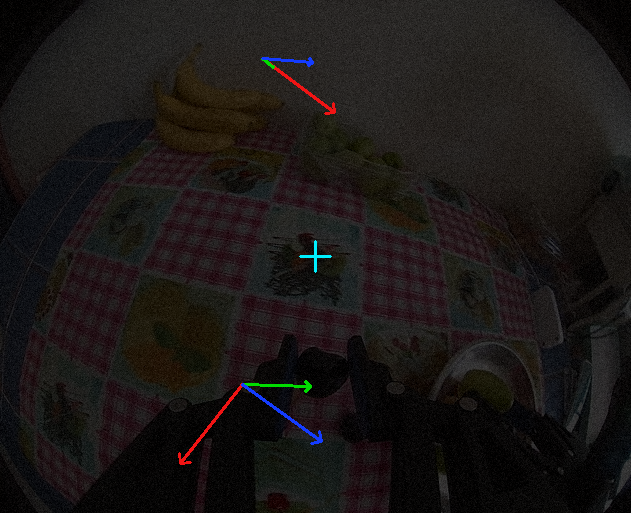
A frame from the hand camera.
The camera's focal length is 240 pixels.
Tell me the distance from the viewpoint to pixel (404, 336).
0.249 m
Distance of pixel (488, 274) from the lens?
0.332 m
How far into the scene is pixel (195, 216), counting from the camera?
0.258 m
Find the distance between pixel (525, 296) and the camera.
0.342 m
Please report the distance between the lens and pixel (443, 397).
0.220 m
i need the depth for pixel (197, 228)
0.252 m
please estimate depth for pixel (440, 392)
0.222 m
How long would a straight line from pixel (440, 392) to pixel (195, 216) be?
0.349 m
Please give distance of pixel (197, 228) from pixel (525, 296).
0.554 m
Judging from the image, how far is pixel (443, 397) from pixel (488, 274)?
0.227 m
